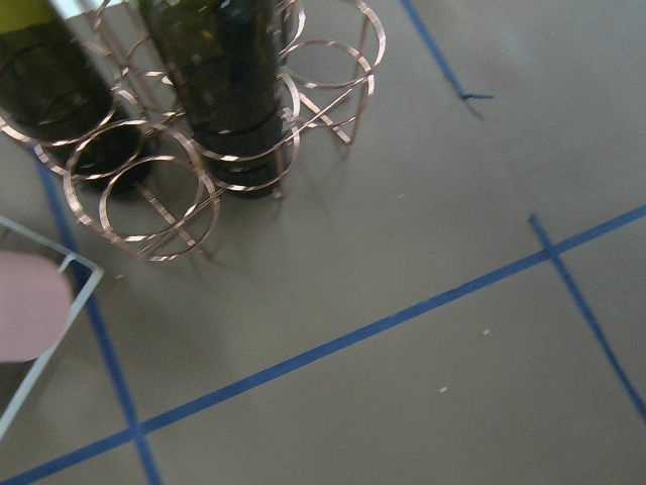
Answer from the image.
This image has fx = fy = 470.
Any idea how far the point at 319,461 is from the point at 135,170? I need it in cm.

about 29.3 cm

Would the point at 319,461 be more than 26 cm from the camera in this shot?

yep

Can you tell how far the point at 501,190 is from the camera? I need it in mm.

about 451 mm

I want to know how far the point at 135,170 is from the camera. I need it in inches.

about 16.6 in

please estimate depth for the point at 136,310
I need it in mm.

about 386 mm

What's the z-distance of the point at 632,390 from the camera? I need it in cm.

about 41.8 cm

